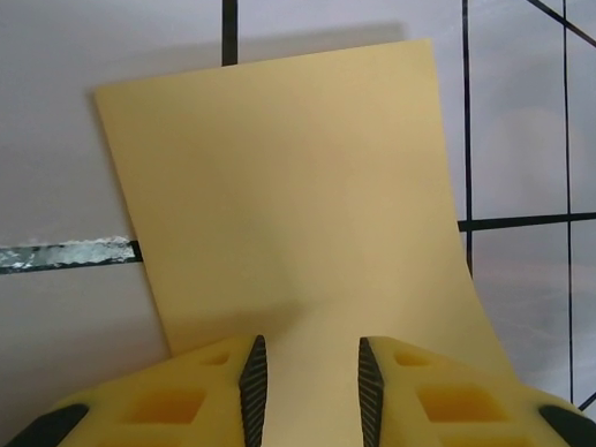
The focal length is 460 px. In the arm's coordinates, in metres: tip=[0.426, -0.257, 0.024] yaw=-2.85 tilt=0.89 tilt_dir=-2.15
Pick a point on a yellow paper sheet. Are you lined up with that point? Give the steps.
Yellow paper sheet: at (286, 182)
Going straight down, the gripper lands at: (271, 343)
Offset right in the image: about 0.004 m
Offset up in the image: about 0.036 m
Image right, in the arm's axes = (cos(yaw), sin(yaw)) = (cos(-2.85), sin(-2.85)) = (-0.958, -0.287)
Image up, in the arm's axes = (-sin(yaw), cos(yaw)) = (0.287, -0.958)
Move = offset right * image right + offset up * image up = 0.004 * (-0.958, -0.287) + 0.036 * (0.287, -0.958) = (0.006, -0.036) m
Goal = tip + move = (0.426, -0.257) + (0.006, -0.036) = (0.432, -0.293) m
Length of the move = sqrt(0.006^2 + (-0.036)^2) = 0.036 m
Lined up (within 0.02 m)? 0.036 >= 0.02, so no
